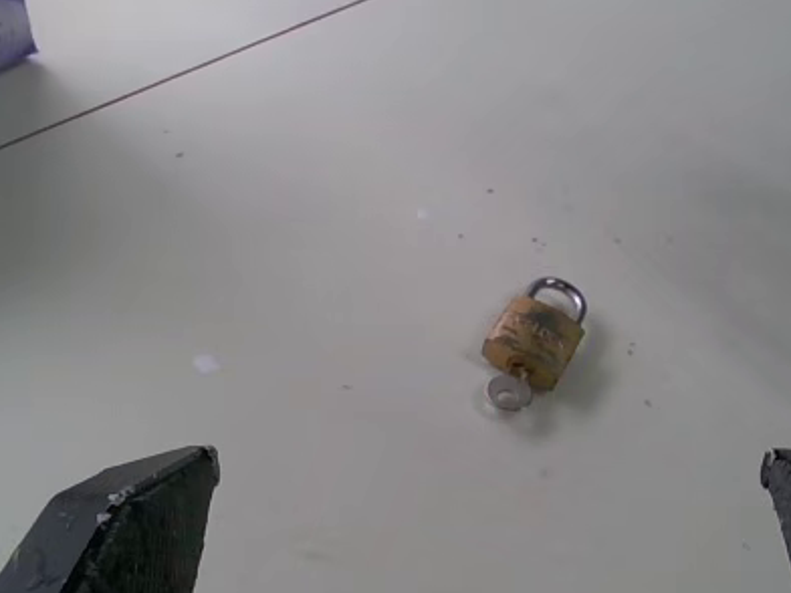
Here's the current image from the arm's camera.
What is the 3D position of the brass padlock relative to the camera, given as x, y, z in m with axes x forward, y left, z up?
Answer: 0.229, -0.033, 0.020
